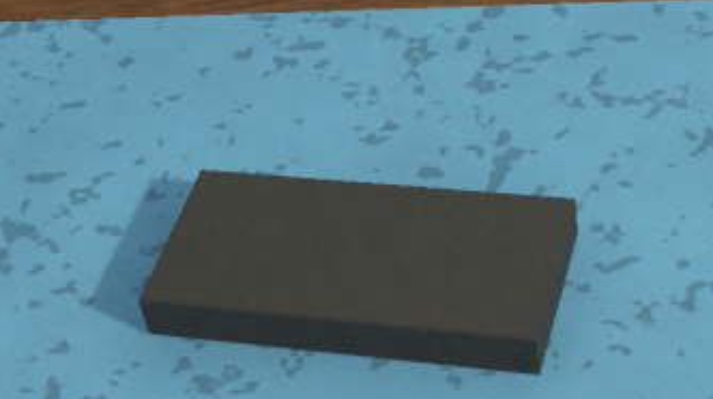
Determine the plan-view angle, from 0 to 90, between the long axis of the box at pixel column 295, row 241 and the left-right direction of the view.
15 deg

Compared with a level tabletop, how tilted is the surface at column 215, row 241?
0 deg

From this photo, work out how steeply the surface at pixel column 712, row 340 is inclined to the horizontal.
0 deg

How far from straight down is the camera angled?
48 deg

